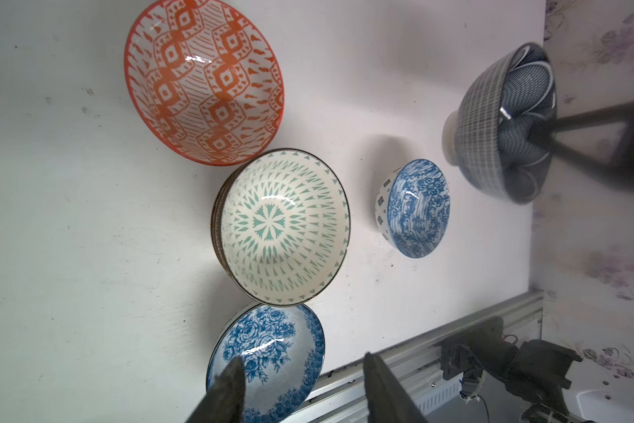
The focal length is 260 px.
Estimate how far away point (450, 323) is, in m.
0.48
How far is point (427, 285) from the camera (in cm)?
43.6
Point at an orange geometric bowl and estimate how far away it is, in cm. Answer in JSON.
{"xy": [202, 68], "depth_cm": 23.4}
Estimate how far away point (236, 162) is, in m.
0.21
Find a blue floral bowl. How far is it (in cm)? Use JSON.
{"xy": [275, 337], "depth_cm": 29.3}
